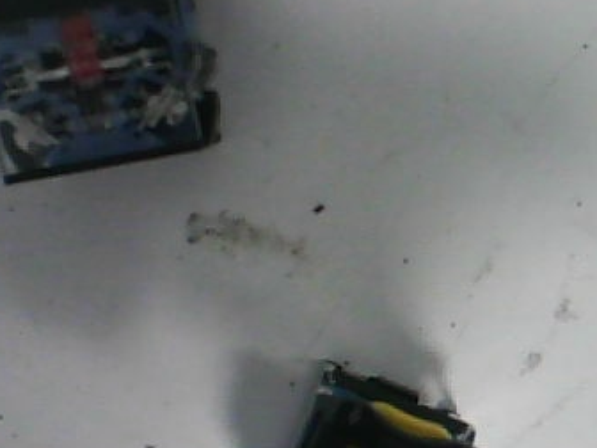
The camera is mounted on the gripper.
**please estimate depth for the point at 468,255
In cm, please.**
Measured from the camera, the point at 468,255 is 17.2 cm away.

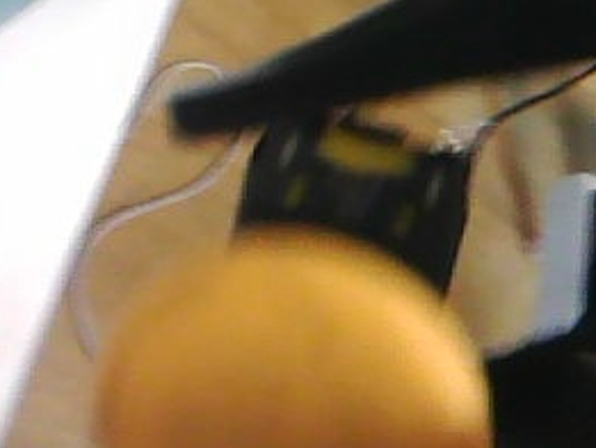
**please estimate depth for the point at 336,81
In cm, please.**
Measured from the camera, the point at 336,81 is 15.5 cm away.

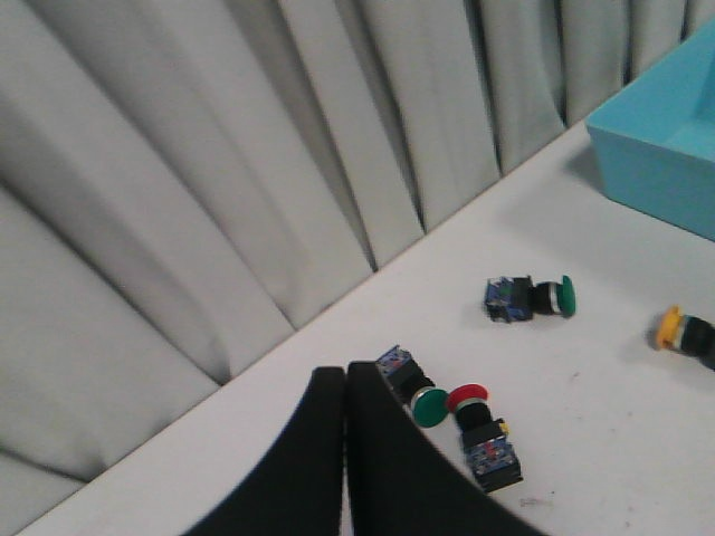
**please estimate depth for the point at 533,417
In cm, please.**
Measured from the camera, the point at 533,417 is 47.3 cm away.

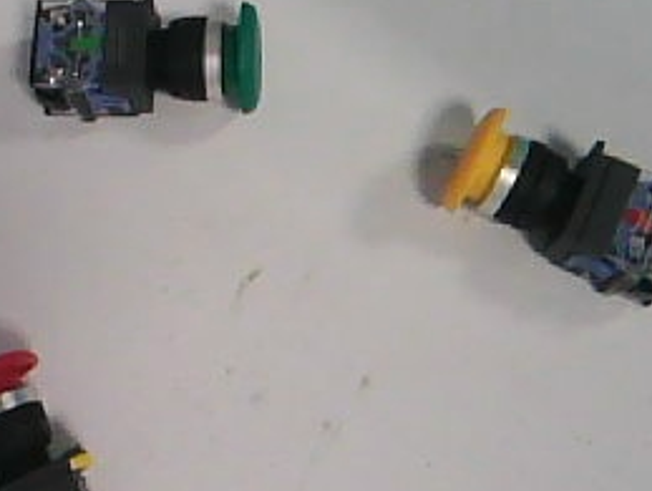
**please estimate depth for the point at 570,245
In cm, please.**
Measured from the camera, the point at 570,245 is 40.2 cm away.

